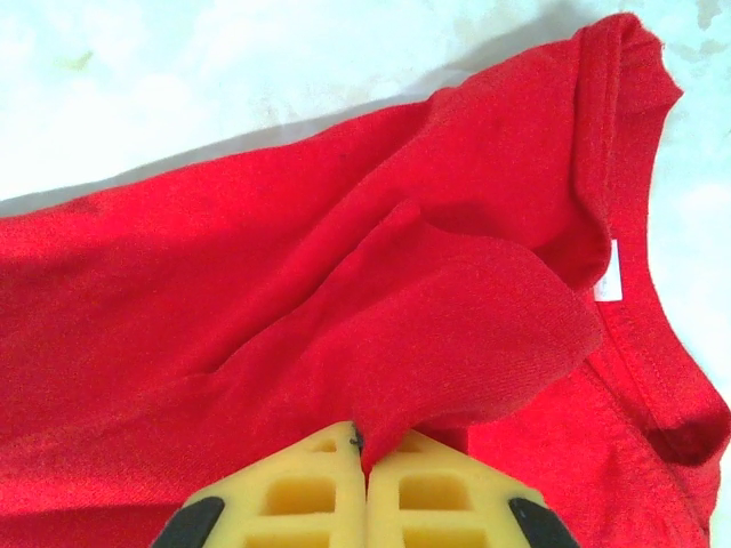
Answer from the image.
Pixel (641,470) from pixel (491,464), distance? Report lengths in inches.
2.3 inches
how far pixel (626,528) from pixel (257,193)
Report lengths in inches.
8.0 inches
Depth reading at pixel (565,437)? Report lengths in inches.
7.4 inches
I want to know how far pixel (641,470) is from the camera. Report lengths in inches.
7.1 inches
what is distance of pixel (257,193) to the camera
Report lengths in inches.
7.0 inches
